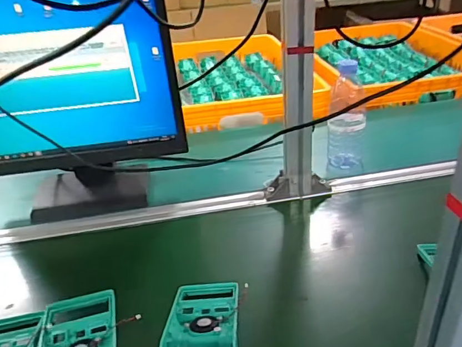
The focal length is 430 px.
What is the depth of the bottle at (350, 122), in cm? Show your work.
Opposite edges: (350, 58), (344, 175)
Actual span ≈ 21.9 cm
Span in pixels = √((350 - 344)² + (175 - 58)²) = 117 px
Distance from the camera = focal length × actual span / span in pixels = 430 × 21.9 / 117 = 80.5 cm
